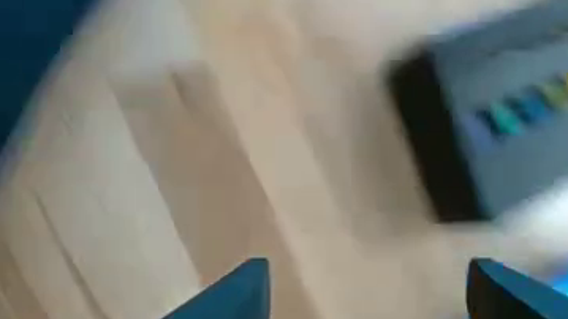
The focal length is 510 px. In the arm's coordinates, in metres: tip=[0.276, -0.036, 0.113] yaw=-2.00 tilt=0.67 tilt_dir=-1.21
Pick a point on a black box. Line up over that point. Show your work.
Black box: pixel (514, 114)
Where the gripper would land: (206, 262)
Gap right in the image ≈ 0.152 m
Gap up in the image ≈ 0.076 m
Image right, in the arm's axes = (cos(yaw), sin(yaw)) = (cos(-2.00), sin(-2.00)) = (-0.416, -0.909)
Image up, in the arm's axes = (-sin(yaw), cos(yaw)) = (0.909, -0.416)
Move = gap right * image right + gap up * image up = 0.152 * (-0.416, -0.909) + 0.076 * (0.909, -0.416) = (0.006, -0.170) m
Target = tip + move = (0.276, -0.036) + (0.006, -0.170) = (0.282, -0.206) m
Length of the move = sqrt(0.006^2 + (-0.170)^2) = 0.170 m
Lined up to begin with (within 0.02 m)? 0.170 >= 0.02, so no
